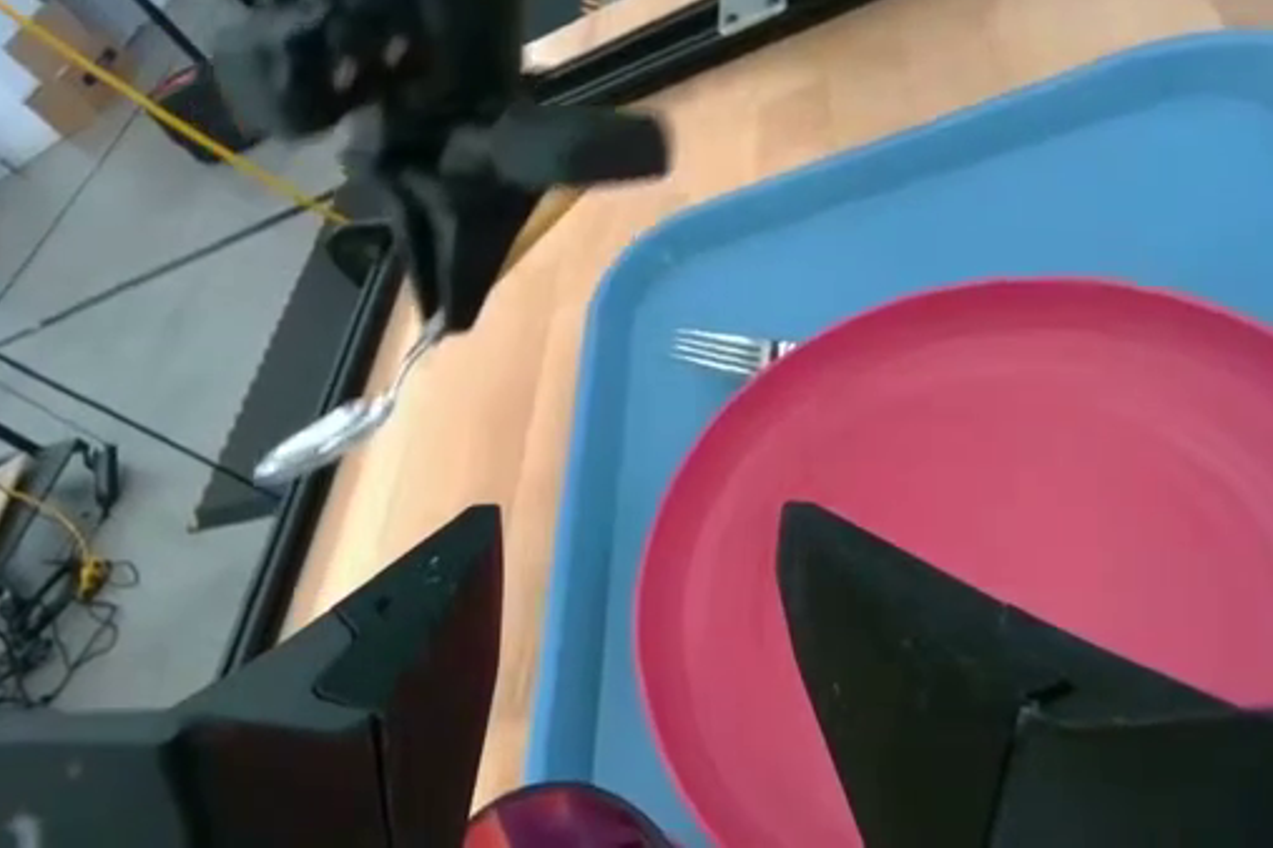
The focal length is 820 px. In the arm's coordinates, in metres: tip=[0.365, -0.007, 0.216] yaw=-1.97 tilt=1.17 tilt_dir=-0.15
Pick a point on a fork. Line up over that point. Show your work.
Fork: pixel (734, 355)
Spot straight below the gripper: below the picture
Error right in the picture ≈ -0.038 m
Error up in the picture ≈ 0.248 m
Picture right, in the arm's axes = (cos(yaw), sin(yaw)) = (cos(-1.97), sin(-1.97)) = (-0.389, -0.921)
Picture up, in the arm's axes = (-sin(yaw), cos(yaw)) = (0.921, -0.389)
Move = error right · picture right + error up · picture up = -0.038 · (-0.389, -0.921) + 0.248 · (0.921, -0.389) = (0.243, -0.061) m
New position = tip + move = (0.365, -0.007) + (0.243, -0.061) = (0.608, -0.068) m
Distance to move = √(0.243² + (-0.061)²) = 0.251 m
Lined up already (within 0.02 m)? 0.251 ≥ 0.02, so no
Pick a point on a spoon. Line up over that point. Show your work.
Spoon: pixel (355, 420)
Spot straight below the gripper: below the picture
Error right in the picture ≈ -0.172 m
Error up in the picture ≈ 0.168 m
Picture right, in the arm's axes = (cos(yaw), sin(yaw)) = (cos(-1.97), sin(-1.97)) = (-0.389, -0.921)
Picture up, in the arm's axes = (-sin(yaw), cos(yaw)) = (0.921, -0.389)
Move = error right · picture right + error up · picture up = -0.172 · (-0.389, -0.921) + 0.168 · (0.921, -0.389) = (0.222, 0.093) m
New position = tip + move = (0.365, -0.007) + (0.222, 0.093) = (0.587, 0.086) m
Distance to move = √(0.222² + 0.093²) = 0.241 m
Lined up already (within 0.02 m)? 0.241 ≥ 0.02, so no
